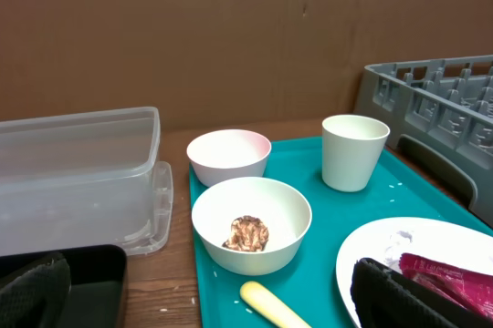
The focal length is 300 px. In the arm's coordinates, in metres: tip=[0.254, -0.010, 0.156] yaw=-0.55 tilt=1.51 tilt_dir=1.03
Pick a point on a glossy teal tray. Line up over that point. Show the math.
Glossy teal tray: at (303, 283)
Where the gripper would land: below the image
Gap right in the image ≈ 0.077 m
Gap up in the image ≈ 0.118 m
Image right, in the arm's axes = (cos(yaw), sin(yaw)) = (cos(-0.55), sin(-0.55)) = (0.853, -0.523)
Image up, in the arm's axes = (-sin(yaw), cos(yaw)) = (0.523, 0.853)
Move = gap right × image right + gap up × image up = 0.077 × (0.853, -0.523) + 0.118 × (0.523, 0.853) = (0.127, 0.060) m
Target = tip + move = (0.254, -0.010) + (0.127, 0.060) = (0.381, 0.050) m
Length of the move = √(0.127² + 0.060²) = 0.140 m
Lined up before moving (within 0.02 m)? 0.140 ≥ 0.02, so no
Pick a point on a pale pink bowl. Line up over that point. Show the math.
Pale pink bowl: at (227, 153)
Where the gripper would land: below the image
Gap right in the image ≈ 0.017 m
Gap up in the image ≈ 0.352 m
Image right, in the arm's axes = (cos(yaw), sin(yaw)) = (cos(-0.55), sin(-0.55)) = (0.853, -0.523)
Image up, in the arm's axes = (-sin(yaw), cos(yaw)) = (0.523, 0.853)
Move = gap right × image right + gap up × image up = 0.017 × (0.853, -0.523) + 0.352 × (0.523, 0.853) = (0.199, 0.291) m
Target = tip + move = (0.254, -0.010) + (0.199, 0.291) = (0.453, 0.281) m
Length of the move = √(0.199² + 0.291²) = 0.353 m
Lined up before moving (within 0.02 m)? 0.353 ≥ 0.02, so no
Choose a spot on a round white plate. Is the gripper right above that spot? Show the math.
Round white plate: at (435, 240)
Where the gripper would land: below the image
Gap right in the image ≈ 0.214 m
Gap up in the image ≈ 0.151 m
Image right, in the arm's axes = (cos(yaw), sin(yaw)) = (cos(-0.55), sin(-0.55)) = (0.853, -0.523)
Image up, in the arm's axes = (-sin(yaw), cos(yaw)) = (0.523, 0.853)
Move = gap right × image right + gap up × image up = 0.214 × (0.853, -0.523) + 0.151 × (0.523, 0.853) = (0.262, 0.017) m
Target = tip + move = (0.254, -0.010) + (0.262, 0.017) = (0.516, 0.007) m
Length of the move = √(0.262² + 0.017²) = 0.263 m
Lined up (within 0.02 m)? 0.263 ≥ 0.02, so no
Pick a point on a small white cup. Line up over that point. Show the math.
Small white cup: at (351, 158)
Where the gripper would land: below the image
Gap right in the image ≈ 0.162 m
Gap up in the image ≈ 0.246 m
Image right, in the arm's axes = (cos(yaw), sin(yaw)) = (cos(-0.55), sin(-0.55)) = (0.853, -0.523)
Image up, in the arm's axes = (-sin(yaw), cos(yaw)) = (0.523, 0.853)
Move = gap right × image right + gap up × image up = 0.162 × (0.853, -0.523) + 0.246 × (0.523, 0.853) = (0.267, 0.125) m
Target = tip + move = (0.254, -0.010) + (0.267, 0.125) = (0.521, 0.115) m
Length of the move = √(0.267² + 0.125²) = 0.295 m
Lined up before moving (within 0.02 m)? 0.295 ≥ 0.02, so no
